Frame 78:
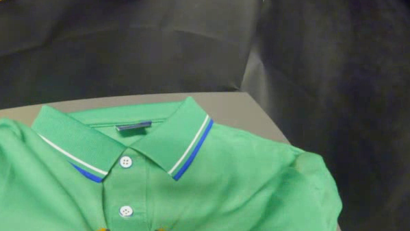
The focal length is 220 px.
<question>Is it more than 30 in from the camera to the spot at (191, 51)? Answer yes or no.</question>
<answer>no</answer>
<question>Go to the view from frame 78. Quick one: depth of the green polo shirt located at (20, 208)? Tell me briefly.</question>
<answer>Approximately 3.7 in.</answer>
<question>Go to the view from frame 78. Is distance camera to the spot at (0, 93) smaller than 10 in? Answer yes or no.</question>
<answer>no</answer>
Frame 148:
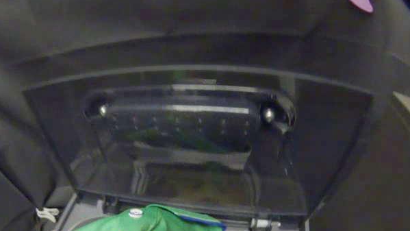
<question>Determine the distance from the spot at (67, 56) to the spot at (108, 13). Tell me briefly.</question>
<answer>Straight line: 6.8 in.</answer>
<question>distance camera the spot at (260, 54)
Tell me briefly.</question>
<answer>Maybe 19.7 in.</answer>
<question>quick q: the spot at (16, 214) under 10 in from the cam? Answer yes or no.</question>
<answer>no</answer>
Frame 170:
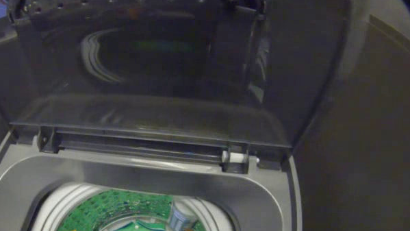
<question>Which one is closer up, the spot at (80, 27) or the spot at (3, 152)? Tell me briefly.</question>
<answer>The spot at (80, 27) is closest.</answer>
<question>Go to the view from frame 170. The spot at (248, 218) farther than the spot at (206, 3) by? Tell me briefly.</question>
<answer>By about 3.2 in.</answer>
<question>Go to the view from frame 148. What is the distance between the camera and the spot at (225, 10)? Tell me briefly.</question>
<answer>The depth is 16.9 in.</answer>
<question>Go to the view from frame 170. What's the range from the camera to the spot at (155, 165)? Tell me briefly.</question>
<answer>Maybe 8.5 in.</answer>
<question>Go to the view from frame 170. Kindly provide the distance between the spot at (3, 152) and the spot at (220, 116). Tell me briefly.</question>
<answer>Straight line: 10.3 in.</answer>
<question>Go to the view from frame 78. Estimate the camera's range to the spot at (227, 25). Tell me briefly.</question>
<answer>About 22.9 in.</answer>
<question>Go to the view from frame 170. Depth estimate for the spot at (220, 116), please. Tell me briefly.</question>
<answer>The depth is 8.9 in.</answer>
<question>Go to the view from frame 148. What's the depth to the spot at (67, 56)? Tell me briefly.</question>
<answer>18.3 in or so.</answer>
